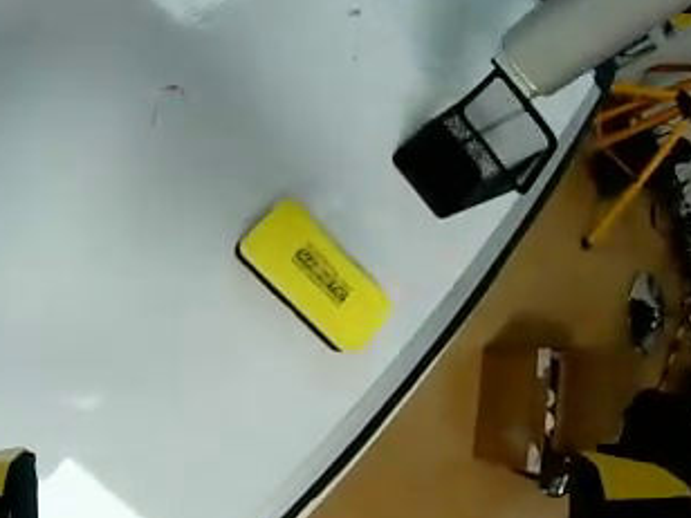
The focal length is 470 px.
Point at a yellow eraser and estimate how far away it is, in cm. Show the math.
Pixel: (288, 252)
Edges: (260, 221), (373, 334)
Size in pixels = √((373 − 260)² + (334 − 221)²) = 160 px
Real size ≈ 10.9 cm
Depth = focal length × real size ÷ size in pixels = 470 × 10.9 ÷ 160 = 32.0 cm
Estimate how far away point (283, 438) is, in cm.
31.4
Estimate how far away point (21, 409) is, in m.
0.255
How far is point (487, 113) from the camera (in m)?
0.353
